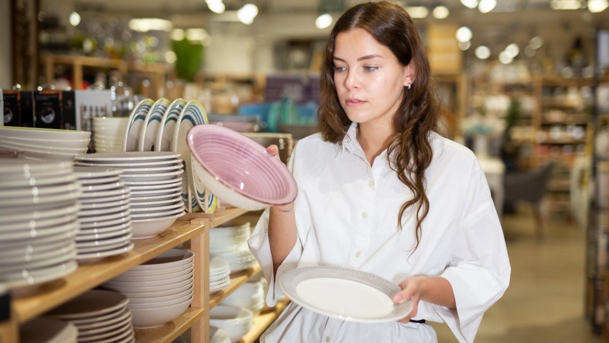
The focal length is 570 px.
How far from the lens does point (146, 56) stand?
23.4 feet

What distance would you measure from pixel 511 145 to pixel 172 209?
29.3ft

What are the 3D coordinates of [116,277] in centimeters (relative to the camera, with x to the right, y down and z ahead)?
(-49, 28, 149)

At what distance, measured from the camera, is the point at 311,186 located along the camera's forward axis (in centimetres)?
172

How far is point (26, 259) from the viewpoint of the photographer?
3.04 feet

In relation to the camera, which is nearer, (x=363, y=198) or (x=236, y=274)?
(x=363, y=198)

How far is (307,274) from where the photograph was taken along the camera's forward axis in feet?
4.83

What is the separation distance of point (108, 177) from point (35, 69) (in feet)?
17.1

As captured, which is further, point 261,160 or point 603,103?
point 603,103

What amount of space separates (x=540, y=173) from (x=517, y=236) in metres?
0.93

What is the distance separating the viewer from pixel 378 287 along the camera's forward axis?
1453 millimetres

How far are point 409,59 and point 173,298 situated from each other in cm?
96

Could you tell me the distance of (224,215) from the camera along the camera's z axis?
1848mm

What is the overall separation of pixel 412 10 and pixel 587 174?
407 cm

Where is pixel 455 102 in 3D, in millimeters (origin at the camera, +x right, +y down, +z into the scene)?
(2811, -1281, 10484)

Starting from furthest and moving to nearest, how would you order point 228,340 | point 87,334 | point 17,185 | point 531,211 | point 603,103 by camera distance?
1. point 531,211
2. point 603,103
3. point 228,340
4. point 87,334
5. point 17,185

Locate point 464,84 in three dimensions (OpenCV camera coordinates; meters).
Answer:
(2.82, -1.54, 10.00)

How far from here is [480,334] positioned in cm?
419

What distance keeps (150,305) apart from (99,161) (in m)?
0.41

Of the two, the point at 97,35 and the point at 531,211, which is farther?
the point at 531,211

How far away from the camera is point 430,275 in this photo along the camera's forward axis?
163 cm

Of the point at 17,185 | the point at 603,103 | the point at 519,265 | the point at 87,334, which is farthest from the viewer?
the point at 519,265

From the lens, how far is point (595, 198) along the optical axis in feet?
13.6
